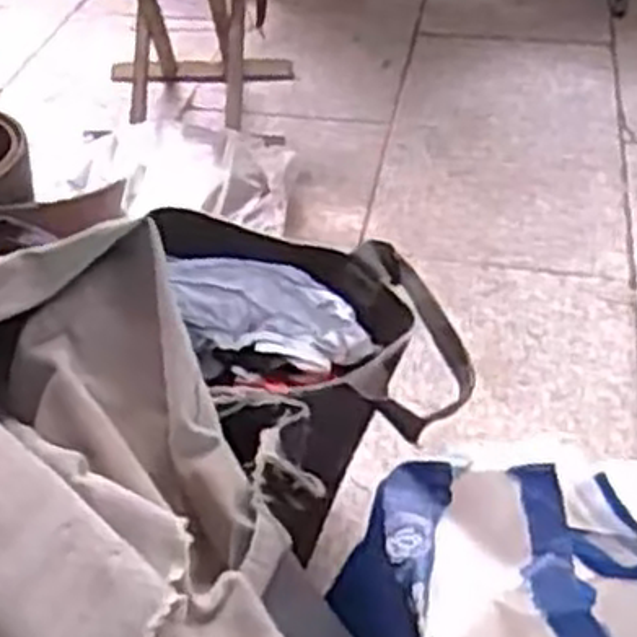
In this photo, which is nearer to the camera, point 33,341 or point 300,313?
point 33,341

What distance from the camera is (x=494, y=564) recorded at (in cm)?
64.2

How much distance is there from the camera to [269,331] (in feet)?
2.752

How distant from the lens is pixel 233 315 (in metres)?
0.846

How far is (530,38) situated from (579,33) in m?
0.070

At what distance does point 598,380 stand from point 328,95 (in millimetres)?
618

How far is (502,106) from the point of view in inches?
55.69

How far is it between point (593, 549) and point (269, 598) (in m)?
0.226

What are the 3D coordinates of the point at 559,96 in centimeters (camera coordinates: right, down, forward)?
(31.8, -29.4, 142.5)

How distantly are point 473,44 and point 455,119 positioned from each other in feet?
0.806

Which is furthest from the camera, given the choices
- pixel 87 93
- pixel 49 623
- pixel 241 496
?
pixel 87 93

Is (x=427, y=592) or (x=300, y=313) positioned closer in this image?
(x=427, y=592)

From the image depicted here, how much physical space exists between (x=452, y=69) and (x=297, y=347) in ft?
2.602

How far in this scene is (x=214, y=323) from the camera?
848mm

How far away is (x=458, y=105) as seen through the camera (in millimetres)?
1398

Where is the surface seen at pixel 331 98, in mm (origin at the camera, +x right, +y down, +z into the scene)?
(19, -303, 1454)

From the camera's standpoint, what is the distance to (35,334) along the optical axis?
2.110 ft

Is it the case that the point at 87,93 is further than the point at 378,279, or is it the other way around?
the point at 87,93

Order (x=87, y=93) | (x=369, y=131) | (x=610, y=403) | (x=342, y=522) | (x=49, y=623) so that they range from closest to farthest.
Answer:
(x=49, y=623) < (x=342, y=522) < (x=610, y=403) < (x=369, y=131) < (x=87, y=93)

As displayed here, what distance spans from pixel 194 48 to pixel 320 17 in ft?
0.800

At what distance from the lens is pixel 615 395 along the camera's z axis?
39.57 inches

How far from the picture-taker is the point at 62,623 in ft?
1.707

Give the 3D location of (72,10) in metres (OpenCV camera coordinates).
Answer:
(-0.412, -0.515, 1.713)
